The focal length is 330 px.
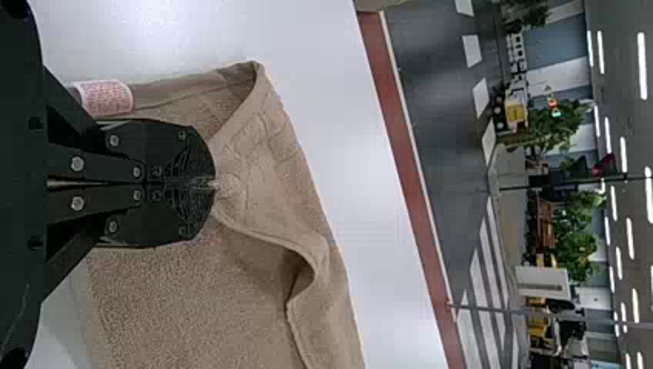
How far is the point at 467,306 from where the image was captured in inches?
126.22

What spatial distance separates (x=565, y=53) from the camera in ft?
39.176

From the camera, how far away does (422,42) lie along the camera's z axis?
3716 millimetres

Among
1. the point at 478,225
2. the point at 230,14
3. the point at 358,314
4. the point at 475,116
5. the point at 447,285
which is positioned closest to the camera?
the point at 230,14

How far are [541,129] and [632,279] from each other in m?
4.834

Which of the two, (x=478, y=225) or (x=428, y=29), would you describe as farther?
(x=478, y=225)

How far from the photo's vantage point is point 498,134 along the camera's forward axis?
7872 millimetres

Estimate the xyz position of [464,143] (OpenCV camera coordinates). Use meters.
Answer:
(2.027, -0.580, 4.899)

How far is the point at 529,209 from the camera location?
10.589 meters

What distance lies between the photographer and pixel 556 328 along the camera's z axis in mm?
7202

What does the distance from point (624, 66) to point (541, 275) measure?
5256mm

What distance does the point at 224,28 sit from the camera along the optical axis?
298 mm

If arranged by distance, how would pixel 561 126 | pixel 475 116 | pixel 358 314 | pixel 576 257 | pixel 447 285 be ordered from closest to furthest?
pixel 358 314, pixel 447 285, pixel 475 116, pixel 561 126, pixel 576 257

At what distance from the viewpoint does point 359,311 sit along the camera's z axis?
413 mm

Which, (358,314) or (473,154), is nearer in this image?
(358,314)

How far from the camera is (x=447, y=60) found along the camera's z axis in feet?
15.228

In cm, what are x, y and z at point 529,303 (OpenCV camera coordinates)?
(444.5, 265.6, 726.1)

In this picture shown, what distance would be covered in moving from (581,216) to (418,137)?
33.449 feet

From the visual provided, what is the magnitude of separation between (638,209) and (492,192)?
4097 mm

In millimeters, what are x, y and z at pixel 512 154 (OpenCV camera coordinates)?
(4704, -727, 8416)

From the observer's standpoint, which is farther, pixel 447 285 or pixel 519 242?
pixel 519 242

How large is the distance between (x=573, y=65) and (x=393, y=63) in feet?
41.923

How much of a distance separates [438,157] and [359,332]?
353.6 centimetres
